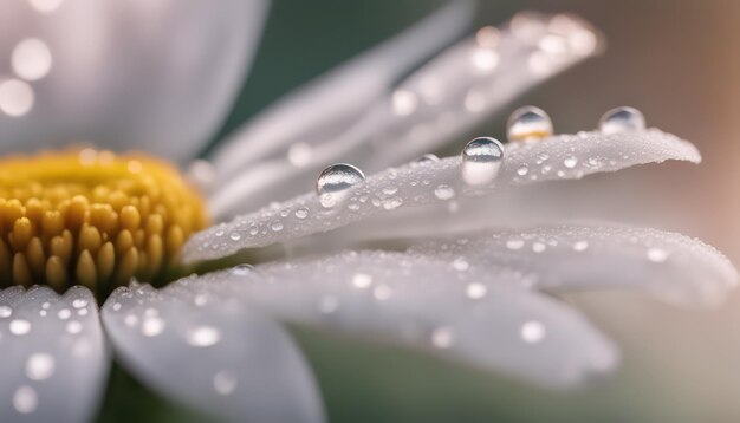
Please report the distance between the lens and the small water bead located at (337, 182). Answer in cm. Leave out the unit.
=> 7.0
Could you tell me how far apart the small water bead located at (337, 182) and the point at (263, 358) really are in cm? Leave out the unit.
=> 1.3
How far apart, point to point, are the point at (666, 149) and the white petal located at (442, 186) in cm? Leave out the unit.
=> 0.9
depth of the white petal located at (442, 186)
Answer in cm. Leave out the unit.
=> 6.9
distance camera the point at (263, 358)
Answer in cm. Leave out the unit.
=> 5.8
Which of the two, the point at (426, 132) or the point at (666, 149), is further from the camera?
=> point at (426, 132)
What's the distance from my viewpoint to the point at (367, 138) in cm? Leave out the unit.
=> 9.1
